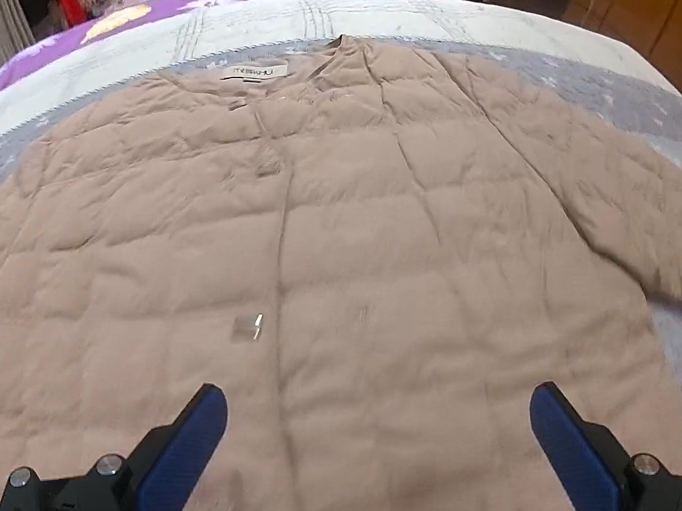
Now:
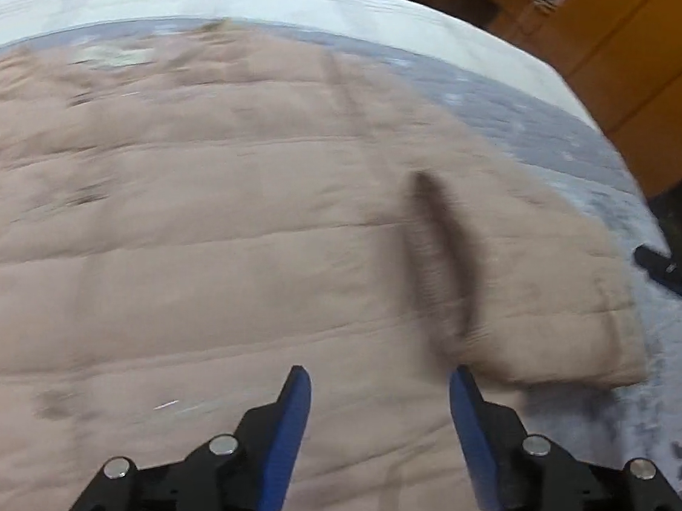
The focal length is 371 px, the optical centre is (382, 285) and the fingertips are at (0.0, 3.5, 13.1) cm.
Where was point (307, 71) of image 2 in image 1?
[425, 69]
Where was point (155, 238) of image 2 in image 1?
[333, 197]
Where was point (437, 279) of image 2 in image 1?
[572, 216]
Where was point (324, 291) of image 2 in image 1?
[484, 225]
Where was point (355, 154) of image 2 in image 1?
[485, 128]
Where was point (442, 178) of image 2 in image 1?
[556, 143]
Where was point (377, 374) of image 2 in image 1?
[534, 288]
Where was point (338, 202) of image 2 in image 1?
[481, 164]
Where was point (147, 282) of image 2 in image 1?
[334, 228]
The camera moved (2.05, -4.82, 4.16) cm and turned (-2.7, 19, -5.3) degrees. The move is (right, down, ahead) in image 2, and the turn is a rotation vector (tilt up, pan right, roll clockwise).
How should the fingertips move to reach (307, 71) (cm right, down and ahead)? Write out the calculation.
Same point in image 1: (425, 69)
Lens distortion: large, but it has little effect on this depth
Corrected for the turn = (425, 69) rotated by (2.7, -19, 5.3) degrees = (322, 42)
Shift in y = 42 - 71 = -29 px
Pixels from centre = 42 - 285 = -243 px
Depth = (focal length * move down - pixels from centre * move ahead) / shift = (371 * (-4.82) - (-243) * 4.16) / (-29) = (-1788.22 - (-1010.88)) / (-29) = -777.34 / (-29) = 26.8 cm
Right of the camera: about -6.3 cm
Down from the camera: about -17.9 cm
From the fingertips = (right, down, depth) - fingertips = (-6.3, -17.9, 26.8) - (0.0, 3.5, 13.1) = (-6.3, -21.4, 13.7) cm
Is that point where the fingertips would close? no
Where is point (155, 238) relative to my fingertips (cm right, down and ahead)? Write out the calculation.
Same point in image 1: (333, 197)
Lens distortion: large, but it has little effect on this depth
Corrected for the turn = (333, 197) rotated by (2.7, -19, 5.3) degrees = (206, 157)
Shift in y = 157 - 238 = -81 px
Pixels from centre = 157 - 285 = -128 px
Depth = (focal length * move down - pixels from centre * move ahead) / shift = (371 * (-4.82) - (-128) * 4.16) / (-81) = (-1788.22 - (-532.48)) / (-81) = -1255.74 / (-81) = 15.5 cm
Right of the camera: about -11.1 cm
Down from the camera: about -2.3 cm
From the fingertips = (right, down, depth) - fingertips = (-11.1, -2.3, 15.5) - (0.0, 3.5, 13.1) = (-11.1, -5.8, 2.4) cm
Is that point where the fingertips would close? no
